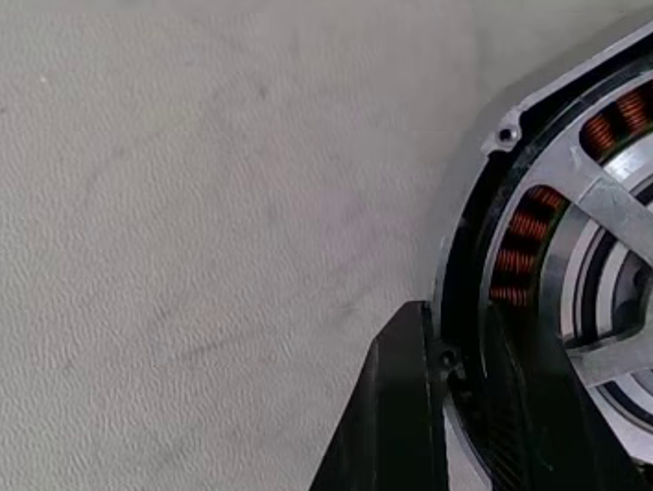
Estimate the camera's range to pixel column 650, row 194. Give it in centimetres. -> approx. 9.8 cm
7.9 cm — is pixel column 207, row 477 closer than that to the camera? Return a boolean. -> false
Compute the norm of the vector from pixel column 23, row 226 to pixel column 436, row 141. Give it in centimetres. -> approx. 6.3 cm
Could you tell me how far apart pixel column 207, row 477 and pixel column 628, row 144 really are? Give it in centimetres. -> approx. 7.9 cm
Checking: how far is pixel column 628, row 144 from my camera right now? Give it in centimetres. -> approx. 9.7 cm
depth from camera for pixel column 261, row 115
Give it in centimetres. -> approx. 11.2 cm
